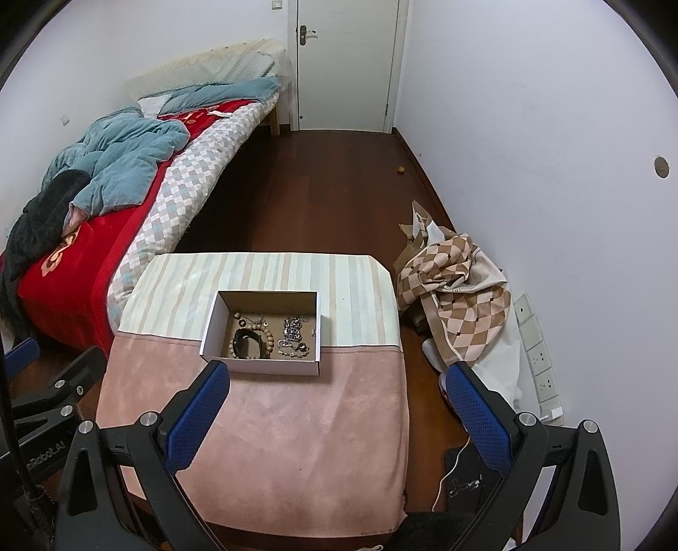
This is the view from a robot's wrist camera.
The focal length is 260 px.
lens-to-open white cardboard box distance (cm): 37
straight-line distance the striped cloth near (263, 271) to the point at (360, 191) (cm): 114
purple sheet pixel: no purple sheet visible
